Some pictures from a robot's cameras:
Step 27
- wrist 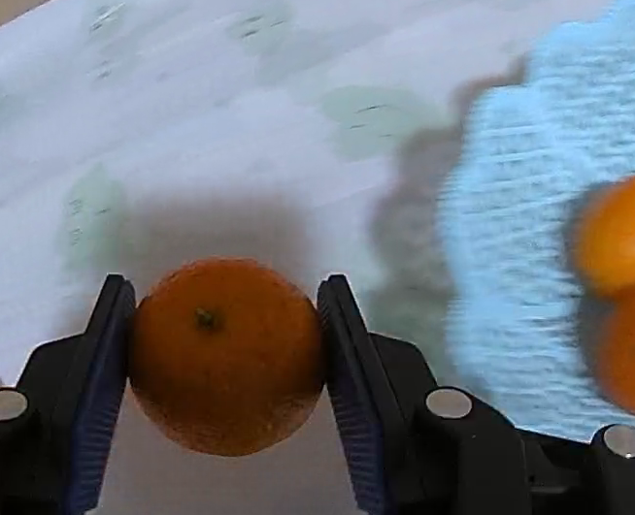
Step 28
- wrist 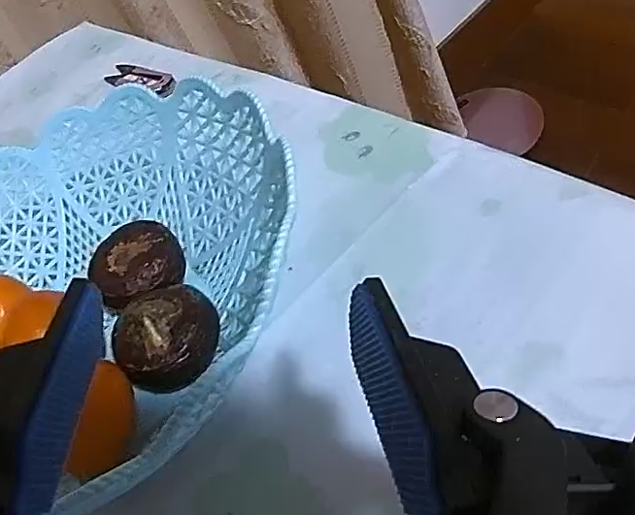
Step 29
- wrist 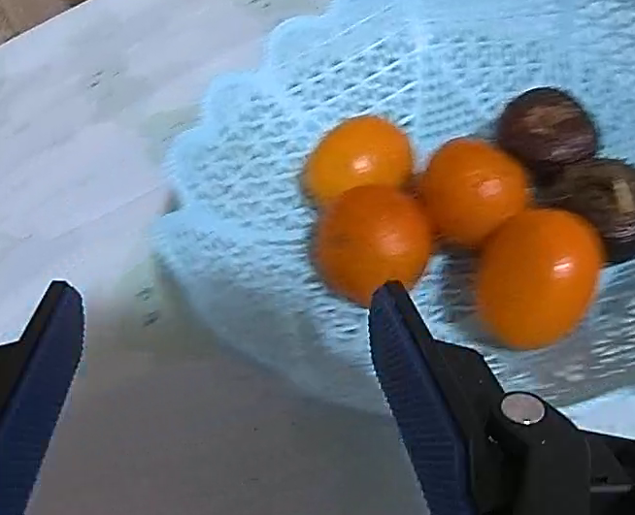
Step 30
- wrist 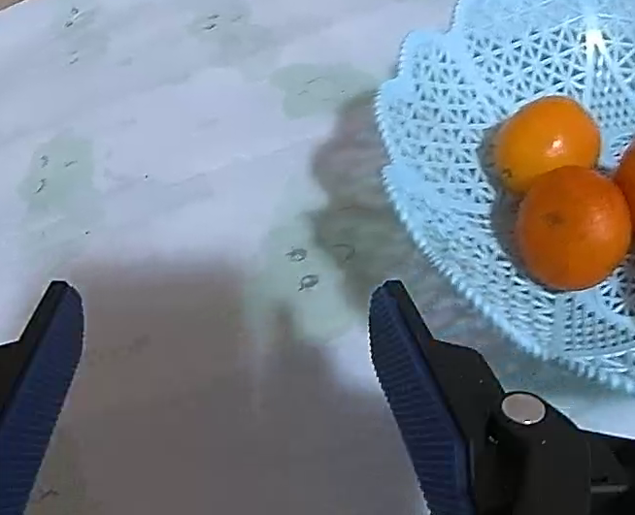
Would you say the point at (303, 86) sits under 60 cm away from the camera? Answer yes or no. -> Yes
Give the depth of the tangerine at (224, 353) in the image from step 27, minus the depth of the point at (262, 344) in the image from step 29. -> -6 cm
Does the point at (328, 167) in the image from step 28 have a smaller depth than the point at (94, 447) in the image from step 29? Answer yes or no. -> No
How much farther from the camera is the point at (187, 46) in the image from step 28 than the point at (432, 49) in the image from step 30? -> 65 cm
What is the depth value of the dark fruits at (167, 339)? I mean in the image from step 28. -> 19 cm
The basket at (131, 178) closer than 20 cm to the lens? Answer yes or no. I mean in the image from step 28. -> No
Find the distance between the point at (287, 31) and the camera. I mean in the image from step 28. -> 96 cm
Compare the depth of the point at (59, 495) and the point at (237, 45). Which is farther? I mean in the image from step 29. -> The point at (237, 45)
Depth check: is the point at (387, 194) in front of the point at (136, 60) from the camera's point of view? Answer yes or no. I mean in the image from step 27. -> Yes
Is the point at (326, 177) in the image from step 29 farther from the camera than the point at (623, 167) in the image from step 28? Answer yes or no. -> No
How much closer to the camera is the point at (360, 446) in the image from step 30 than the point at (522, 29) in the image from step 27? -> 11 cm
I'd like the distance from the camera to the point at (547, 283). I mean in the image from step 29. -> 16 cm
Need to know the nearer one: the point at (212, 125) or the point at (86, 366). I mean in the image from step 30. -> The point at (86, 366)
